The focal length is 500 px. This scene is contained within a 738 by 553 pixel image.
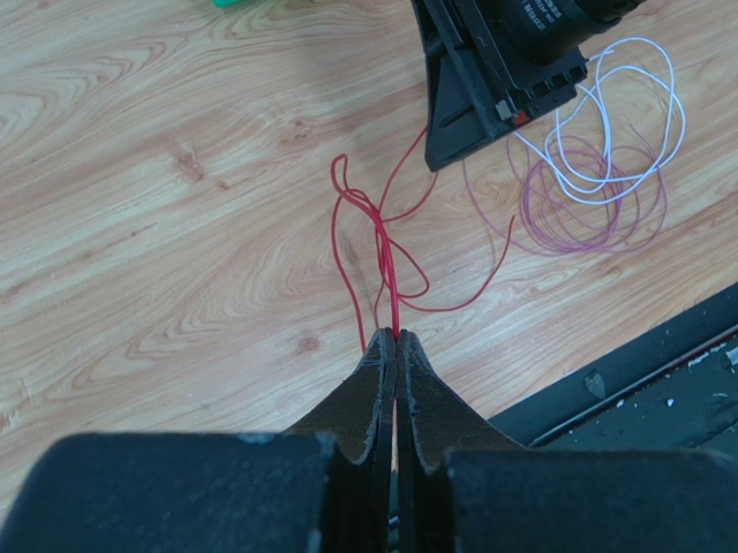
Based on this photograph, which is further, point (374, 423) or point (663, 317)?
point (663, 317)

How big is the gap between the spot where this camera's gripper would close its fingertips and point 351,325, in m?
0.244

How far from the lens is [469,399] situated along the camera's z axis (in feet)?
1.276

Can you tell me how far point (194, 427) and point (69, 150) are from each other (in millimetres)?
235

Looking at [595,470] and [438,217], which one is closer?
[595,470]

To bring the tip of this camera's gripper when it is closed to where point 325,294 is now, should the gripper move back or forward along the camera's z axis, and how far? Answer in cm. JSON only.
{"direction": "forward", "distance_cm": 24.5}

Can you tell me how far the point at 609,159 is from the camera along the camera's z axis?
41.5 centimetres

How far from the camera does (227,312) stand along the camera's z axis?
38.9 centimetres

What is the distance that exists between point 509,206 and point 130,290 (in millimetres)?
306

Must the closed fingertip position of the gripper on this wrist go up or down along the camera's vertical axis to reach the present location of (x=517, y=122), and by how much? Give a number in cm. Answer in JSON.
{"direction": "up", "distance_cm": 10.2}

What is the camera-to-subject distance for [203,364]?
15.10 inches

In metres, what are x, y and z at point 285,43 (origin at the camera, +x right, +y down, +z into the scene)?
(-0.068, -0.193, 0.416)

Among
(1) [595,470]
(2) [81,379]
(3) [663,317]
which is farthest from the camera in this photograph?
(3) [663,317]

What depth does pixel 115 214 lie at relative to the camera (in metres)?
0.394

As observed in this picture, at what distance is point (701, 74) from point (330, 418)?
1.670 feet

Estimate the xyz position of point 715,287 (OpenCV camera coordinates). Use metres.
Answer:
(0.299, 0.010, 0.408)

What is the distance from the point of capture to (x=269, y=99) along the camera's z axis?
16.13 inches

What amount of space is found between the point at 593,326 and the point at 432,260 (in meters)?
0.144

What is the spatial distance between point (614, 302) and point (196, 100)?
14.93 inches

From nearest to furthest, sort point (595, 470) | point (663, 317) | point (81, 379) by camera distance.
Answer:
point (595, 470) < point (81, 379) < point (663, 317)

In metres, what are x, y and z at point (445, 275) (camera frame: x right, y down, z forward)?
(0.062, 0.000, 0.399)

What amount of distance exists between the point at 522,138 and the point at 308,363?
0.256 meters

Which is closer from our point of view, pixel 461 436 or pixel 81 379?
pixel 461 436

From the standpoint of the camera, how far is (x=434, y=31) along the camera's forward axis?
0.902 feet

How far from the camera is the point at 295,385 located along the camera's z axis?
385 mm

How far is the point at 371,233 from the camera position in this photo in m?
0.401

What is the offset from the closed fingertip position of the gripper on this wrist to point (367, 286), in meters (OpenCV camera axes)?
(-0.009, -0.012, 0.247)
